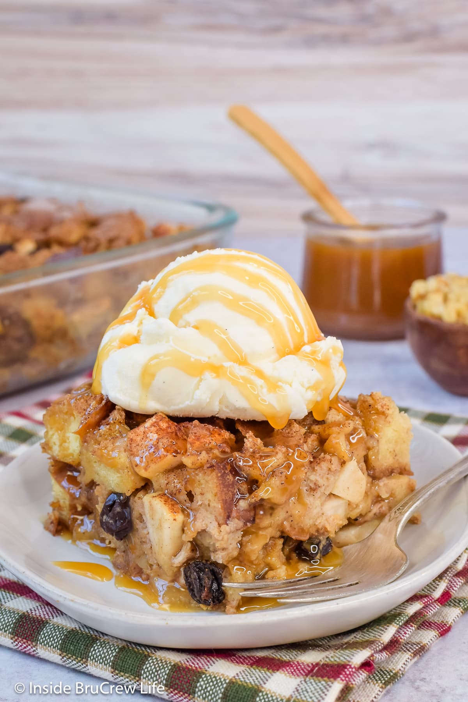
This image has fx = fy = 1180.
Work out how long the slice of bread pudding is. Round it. 4 inches
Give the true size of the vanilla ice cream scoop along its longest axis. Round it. 3 inches
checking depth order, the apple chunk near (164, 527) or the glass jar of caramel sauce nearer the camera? the apple chunk
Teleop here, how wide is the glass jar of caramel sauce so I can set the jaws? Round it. 3 inches
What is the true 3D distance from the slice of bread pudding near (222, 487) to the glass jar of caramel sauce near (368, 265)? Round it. 9 inches
